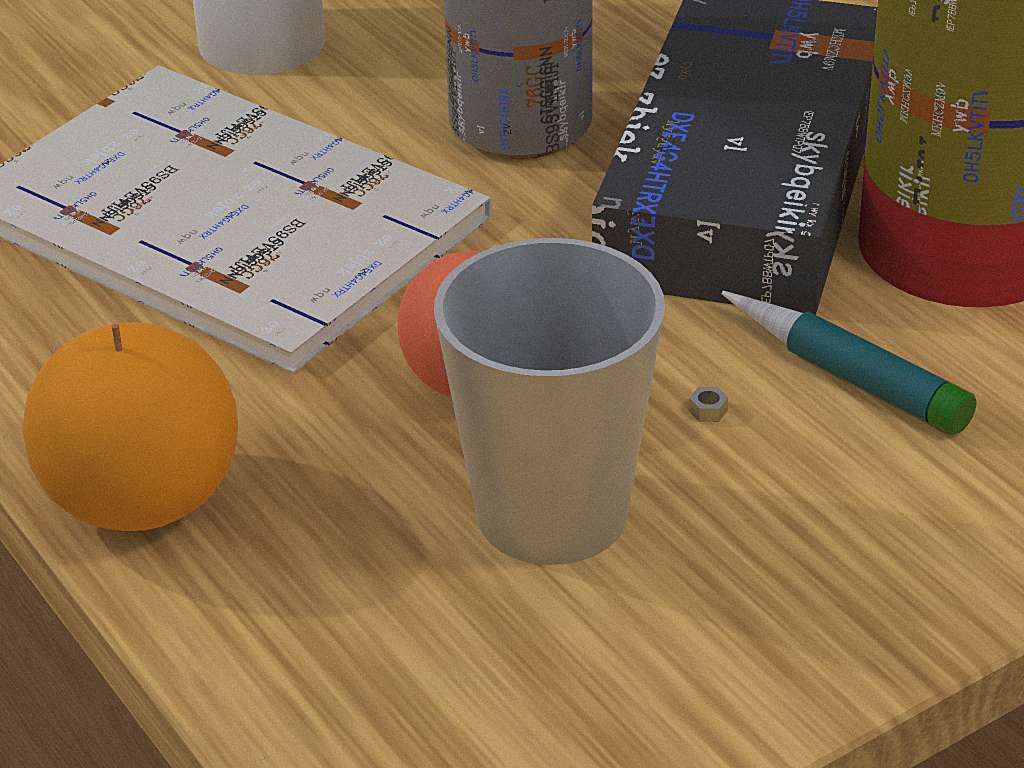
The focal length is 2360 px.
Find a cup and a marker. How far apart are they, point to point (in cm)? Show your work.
Cup: at (550, 422), depth ≈ 77.9 cm
Marker: at (865, 364), depth ≈ 89.2 cm
Difference in the image plane ≈ 12.3 cm
Depth difference = 89.2 - 77.9 = 11.3 cm
Total distance = √(difference in the image plane² + depth difference²) = √(12.3² + 11.3²) = 16.7 cm
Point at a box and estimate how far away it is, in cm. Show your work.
Location: (744, 150)
Edges: (634, 110), (856, 176)
Size in the image = √((856 - 634)² + (176 - 110)²) = 232 px
Actual size ≈ 9.7 cm
Distance from the camera = focal length × actual size / size in the image = 2360 × 9.7 / 232 = 98.7 cm
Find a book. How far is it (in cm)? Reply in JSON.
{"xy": [230, 215], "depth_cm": 98.6}
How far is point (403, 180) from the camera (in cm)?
100.4
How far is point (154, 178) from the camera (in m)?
1.009
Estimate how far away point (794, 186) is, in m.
0.942
